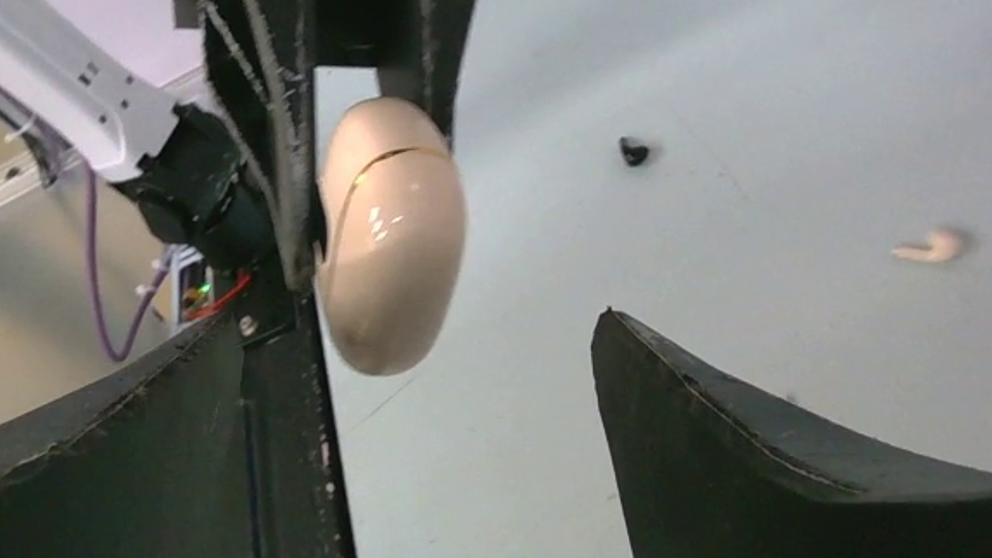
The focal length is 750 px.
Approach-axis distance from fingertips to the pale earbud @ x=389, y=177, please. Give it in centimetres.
0.8 cm
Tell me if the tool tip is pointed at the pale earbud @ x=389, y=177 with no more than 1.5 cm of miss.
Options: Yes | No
No
